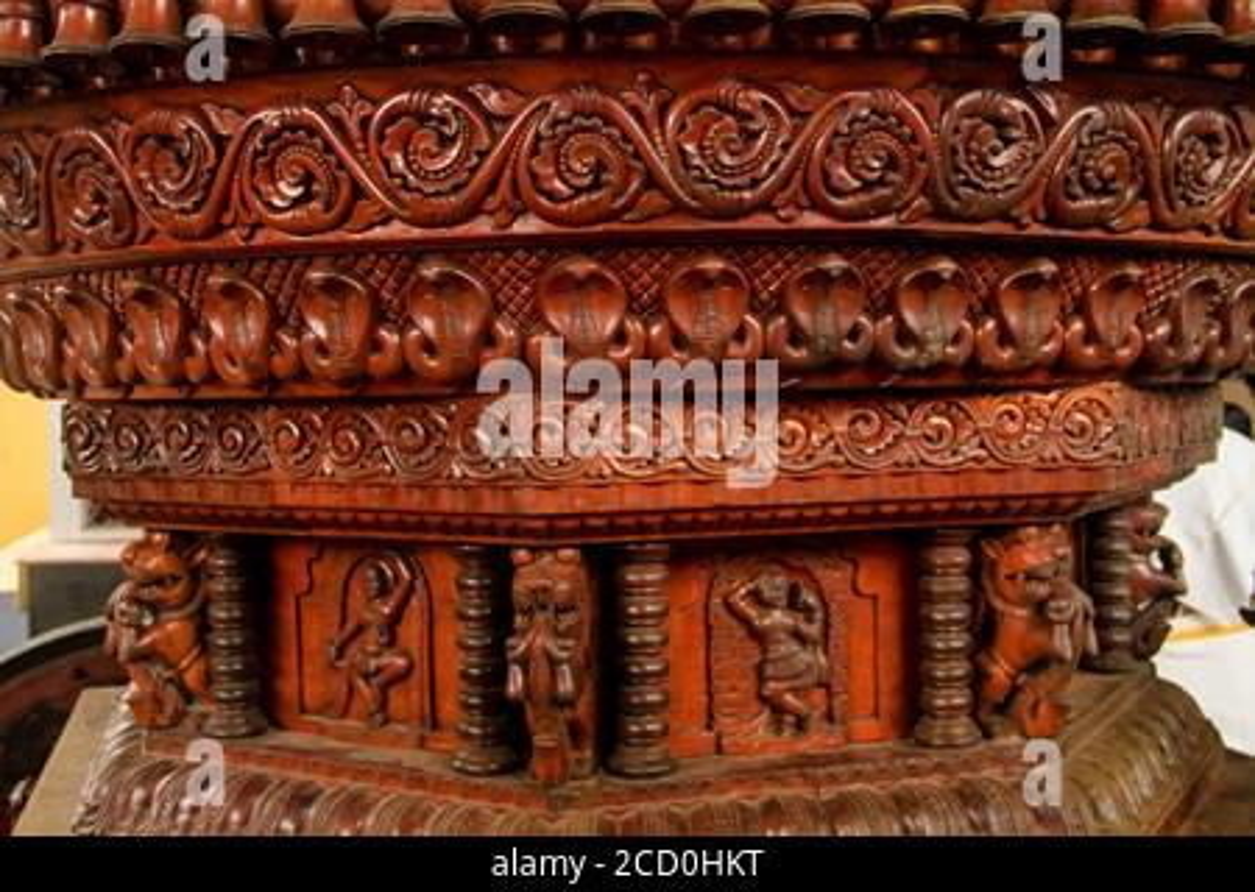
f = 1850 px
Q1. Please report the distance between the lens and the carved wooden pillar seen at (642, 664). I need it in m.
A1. about 1.93 m

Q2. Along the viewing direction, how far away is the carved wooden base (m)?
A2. about 1.97 m

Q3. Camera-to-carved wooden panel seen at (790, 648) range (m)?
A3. about 2.00 m

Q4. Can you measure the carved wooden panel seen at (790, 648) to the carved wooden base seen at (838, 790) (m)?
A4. about 0.16 m

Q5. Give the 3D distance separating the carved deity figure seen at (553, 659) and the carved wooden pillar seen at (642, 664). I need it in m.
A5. about 0.12 m

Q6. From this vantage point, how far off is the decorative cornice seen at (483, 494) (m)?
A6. about 1.86 m

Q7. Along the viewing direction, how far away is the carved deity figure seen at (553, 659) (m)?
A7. about 1.86 m

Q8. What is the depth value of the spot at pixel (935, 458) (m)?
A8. about 1.94 m

